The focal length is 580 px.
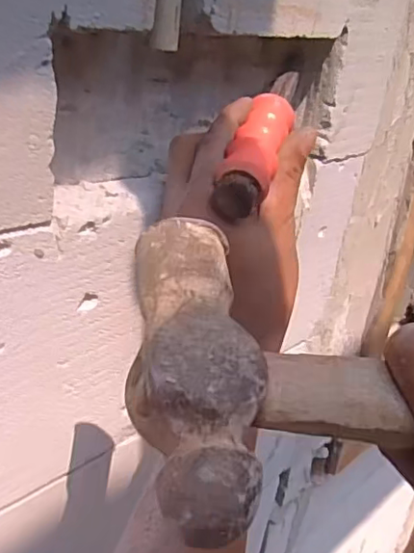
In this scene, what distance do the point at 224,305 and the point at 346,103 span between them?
0.317 meters

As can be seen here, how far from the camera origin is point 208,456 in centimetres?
15.2

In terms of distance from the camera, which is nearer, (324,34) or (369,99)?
(324,34)

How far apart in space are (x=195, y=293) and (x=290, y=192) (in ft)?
0.553

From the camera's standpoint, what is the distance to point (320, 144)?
0.467m

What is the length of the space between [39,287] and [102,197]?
0.066 metres

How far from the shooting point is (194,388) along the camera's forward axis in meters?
0.162

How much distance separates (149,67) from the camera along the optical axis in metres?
0.358

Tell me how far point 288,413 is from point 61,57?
23.6 centimetres

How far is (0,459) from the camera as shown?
36.2 cm

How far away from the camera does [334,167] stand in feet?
1.613

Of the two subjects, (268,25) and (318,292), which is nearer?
(268,25)

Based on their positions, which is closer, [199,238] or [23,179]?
[199,238]

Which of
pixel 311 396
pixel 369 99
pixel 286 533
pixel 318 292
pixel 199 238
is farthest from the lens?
pixel 286 533

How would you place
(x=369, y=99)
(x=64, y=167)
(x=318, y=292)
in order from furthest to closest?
(x=318, y=292) → (x=369, y=99) → (x=64, y=167)

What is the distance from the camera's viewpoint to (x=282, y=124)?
35.9 cm

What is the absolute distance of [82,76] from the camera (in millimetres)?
330

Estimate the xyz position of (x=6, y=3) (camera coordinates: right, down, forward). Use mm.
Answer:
(-86, -117, 247)

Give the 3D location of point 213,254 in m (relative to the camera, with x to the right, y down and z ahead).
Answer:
(0.002, -0.008, 0.205)

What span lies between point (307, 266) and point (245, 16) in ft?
0.812

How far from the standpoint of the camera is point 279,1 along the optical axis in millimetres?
360

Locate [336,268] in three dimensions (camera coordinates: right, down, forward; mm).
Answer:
(129, -8, 575)

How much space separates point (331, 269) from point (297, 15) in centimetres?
26.0
